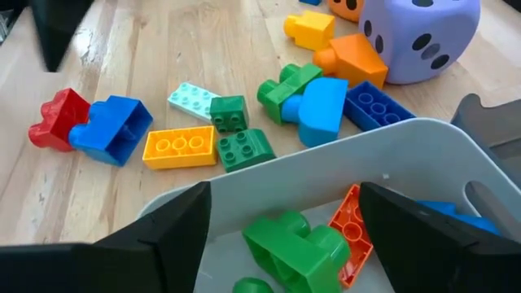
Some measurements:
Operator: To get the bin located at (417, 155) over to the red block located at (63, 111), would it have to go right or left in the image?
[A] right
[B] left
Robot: B
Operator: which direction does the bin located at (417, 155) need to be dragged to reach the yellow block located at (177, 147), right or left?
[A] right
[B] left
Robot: B
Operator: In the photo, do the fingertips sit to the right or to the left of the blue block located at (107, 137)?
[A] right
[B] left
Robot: A
